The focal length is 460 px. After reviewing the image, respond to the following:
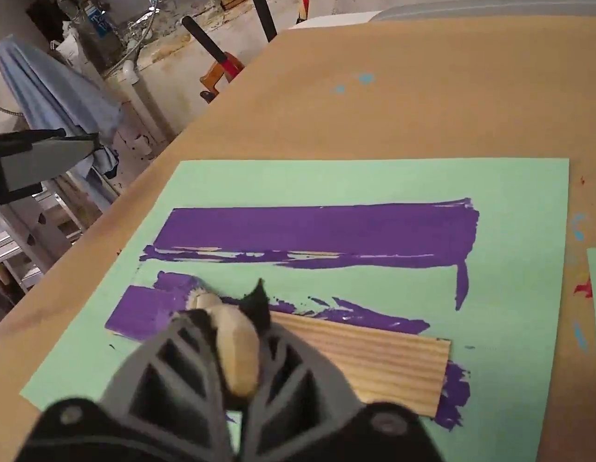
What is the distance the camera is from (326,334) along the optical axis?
22.4 cm

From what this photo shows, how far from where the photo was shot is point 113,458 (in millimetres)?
66

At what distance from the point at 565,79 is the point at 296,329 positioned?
225 mm

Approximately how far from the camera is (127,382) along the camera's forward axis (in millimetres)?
87

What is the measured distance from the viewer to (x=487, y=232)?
23.0 centimetres

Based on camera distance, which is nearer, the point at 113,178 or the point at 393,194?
the point at 393,194

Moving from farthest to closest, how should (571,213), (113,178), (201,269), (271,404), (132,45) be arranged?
(132,45) > (113,178) > (201,269) > (571,213) > (271,404)

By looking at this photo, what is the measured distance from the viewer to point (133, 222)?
1.149ft

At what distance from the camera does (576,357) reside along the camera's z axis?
7.05 inches

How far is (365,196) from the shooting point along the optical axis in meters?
0.28

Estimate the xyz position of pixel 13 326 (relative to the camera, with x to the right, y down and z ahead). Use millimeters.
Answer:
(-218, 77, 318)

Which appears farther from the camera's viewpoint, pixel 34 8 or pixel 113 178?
pixel 34 8

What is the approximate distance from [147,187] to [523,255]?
0.29 m

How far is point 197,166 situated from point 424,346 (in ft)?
0.78

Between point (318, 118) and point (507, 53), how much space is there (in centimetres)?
14.0

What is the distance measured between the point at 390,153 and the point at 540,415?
174 millimetres

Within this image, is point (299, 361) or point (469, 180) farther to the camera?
point (469, 180)

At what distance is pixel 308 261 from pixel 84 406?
0.19m

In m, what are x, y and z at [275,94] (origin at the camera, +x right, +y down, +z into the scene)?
(-0.018, -0.123, 0.400)

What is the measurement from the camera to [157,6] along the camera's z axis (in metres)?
1.33

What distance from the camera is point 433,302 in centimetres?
21.6

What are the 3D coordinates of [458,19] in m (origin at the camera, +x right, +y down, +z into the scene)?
(0.135, -0.172, 0.366)

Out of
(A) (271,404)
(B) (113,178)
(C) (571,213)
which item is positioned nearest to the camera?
(A) (271,404)
